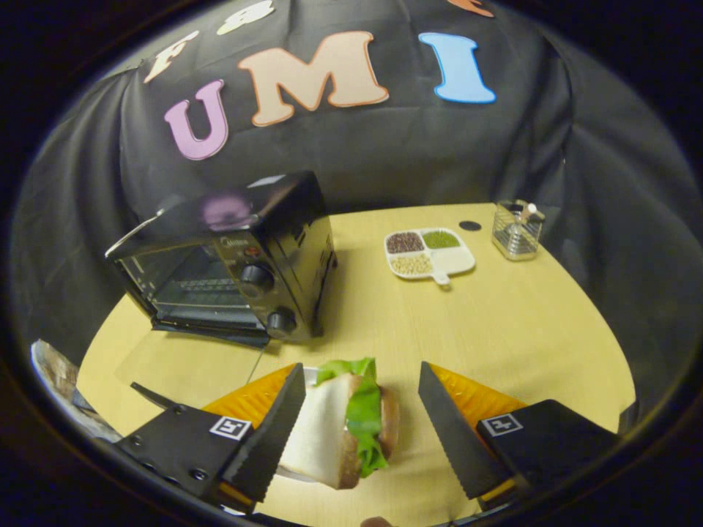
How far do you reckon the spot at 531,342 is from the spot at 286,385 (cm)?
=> They're about 28.4 cm apart.
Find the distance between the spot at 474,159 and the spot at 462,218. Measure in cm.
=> Approximately 20.9 cm.
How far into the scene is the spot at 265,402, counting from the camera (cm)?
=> About 8.9 cm from the camera.
